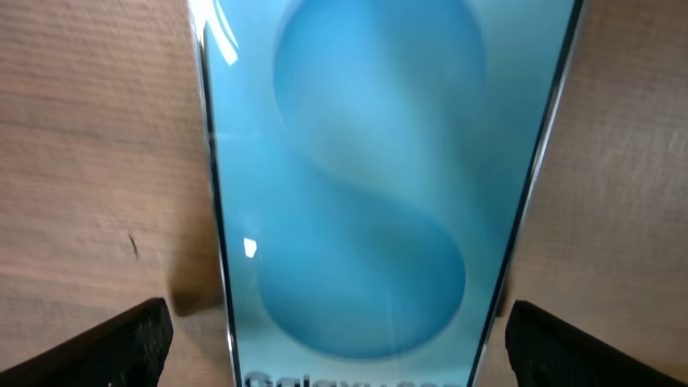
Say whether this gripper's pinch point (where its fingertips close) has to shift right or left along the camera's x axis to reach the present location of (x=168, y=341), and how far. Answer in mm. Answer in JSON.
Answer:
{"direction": "left", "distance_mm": 47}

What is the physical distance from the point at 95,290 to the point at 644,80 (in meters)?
0.151

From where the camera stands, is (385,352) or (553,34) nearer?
(553,34)

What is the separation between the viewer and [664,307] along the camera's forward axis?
10.1 cm

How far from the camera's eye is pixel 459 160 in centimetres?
8.1

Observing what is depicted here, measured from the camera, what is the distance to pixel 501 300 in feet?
0.330

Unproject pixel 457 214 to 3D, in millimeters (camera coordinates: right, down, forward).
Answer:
(28, 5, 87)

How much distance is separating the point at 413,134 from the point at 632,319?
0.297 ft

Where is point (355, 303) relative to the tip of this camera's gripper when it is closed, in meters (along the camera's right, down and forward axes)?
(0.004, -0.004, 0.001)

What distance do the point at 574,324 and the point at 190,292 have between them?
114 millimetres

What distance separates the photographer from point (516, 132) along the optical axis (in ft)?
0.261

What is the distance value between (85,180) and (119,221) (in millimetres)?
13

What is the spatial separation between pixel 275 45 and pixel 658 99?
0.086 m

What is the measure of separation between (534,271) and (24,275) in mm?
144

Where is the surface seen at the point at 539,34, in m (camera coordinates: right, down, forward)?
(0.040, -0.033, 0.071)

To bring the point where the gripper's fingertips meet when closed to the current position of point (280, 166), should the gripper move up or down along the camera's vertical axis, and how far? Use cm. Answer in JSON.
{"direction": "up", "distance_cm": 4.0}

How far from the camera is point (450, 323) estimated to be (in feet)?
0.328

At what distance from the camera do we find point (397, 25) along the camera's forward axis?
0.229 ft

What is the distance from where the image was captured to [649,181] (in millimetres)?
86

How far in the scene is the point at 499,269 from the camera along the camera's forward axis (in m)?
0.094

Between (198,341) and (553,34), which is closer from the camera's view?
(553,34)

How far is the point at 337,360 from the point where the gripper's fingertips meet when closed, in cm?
1.8

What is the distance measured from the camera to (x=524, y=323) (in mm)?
89

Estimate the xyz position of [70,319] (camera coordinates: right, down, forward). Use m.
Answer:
(-0.083, 0.038, 0.105)

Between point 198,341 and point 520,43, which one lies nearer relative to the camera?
point 520,43
